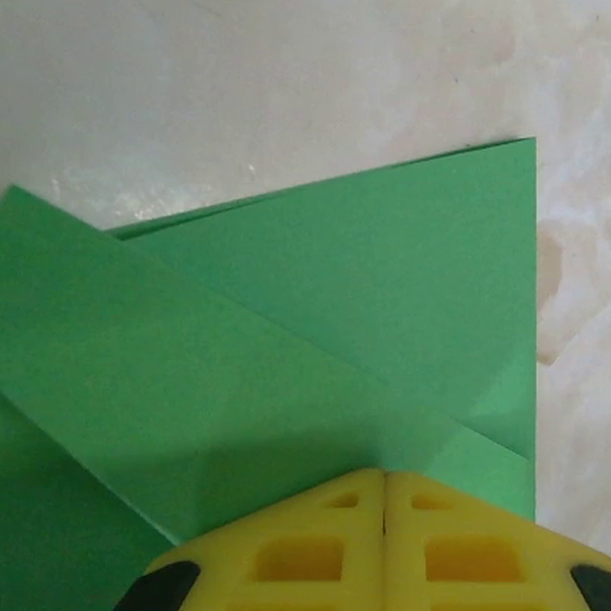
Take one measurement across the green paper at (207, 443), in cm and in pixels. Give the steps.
True size ≈ 2.7 cm
Edge pixels: (163, 529), (271, 323)
Apparent size = sqrt((271 - 163)^2 + (529 - 323)^2) = 233 px
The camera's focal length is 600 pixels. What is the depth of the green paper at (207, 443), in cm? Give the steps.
Depth = focal length * true size / apparent size = 600 * 2.7 / 233 = 7.0 cm
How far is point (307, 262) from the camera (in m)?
0.077
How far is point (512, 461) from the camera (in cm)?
11.5
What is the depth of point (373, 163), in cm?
8.1
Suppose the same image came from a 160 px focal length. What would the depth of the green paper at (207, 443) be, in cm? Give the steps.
Depth = focal length * true size / apparent size = 160 * 2.7 / 233 = 1.9 cm
